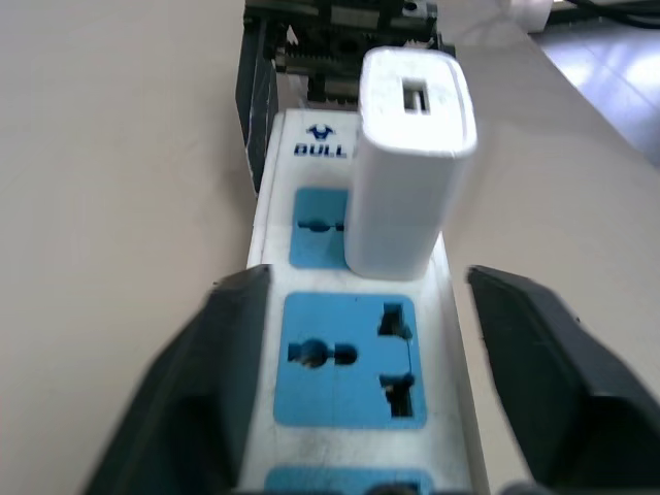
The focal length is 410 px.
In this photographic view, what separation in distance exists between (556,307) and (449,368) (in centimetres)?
3.1

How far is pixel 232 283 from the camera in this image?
3.65 inches

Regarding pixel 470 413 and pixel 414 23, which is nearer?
pixel 470 413

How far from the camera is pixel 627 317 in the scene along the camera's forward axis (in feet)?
0.470

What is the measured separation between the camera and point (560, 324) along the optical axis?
71mm

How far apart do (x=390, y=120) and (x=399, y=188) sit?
0.015m

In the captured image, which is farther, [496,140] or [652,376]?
[496,140]

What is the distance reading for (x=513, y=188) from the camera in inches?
7.17

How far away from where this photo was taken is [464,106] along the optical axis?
89mm

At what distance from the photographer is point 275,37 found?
6.62 inches

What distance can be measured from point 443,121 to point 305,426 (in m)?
0.074

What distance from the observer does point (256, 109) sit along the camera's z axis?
0.159 m

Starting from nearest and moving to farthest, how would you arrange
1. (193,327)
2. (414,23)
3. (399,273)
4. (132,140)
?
(193,327), (399,273), (414,23), (132,140)

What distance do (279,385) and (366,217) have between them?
0.046m

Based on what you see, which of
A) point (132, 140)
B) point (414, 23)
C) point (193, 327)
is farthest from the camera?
point (132, 140)

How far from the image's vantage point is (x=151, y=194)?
0.618 feet

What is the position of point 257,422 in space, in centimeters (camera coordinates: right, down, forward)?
(-1.7, 4.0, 9.3)

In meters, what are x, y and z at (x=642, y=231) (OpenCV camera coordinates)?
(0.128, -0.007, 0.165)

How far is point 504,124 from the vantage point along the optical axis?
0.209m

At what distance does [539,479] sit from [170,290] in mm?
133

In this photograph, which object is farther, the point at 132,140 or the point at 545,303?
the point at 132,140

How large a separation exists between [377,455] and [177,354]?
49mm

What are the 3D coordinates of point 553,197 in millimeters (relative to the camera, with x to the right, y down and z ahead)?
(98, -22, 178)
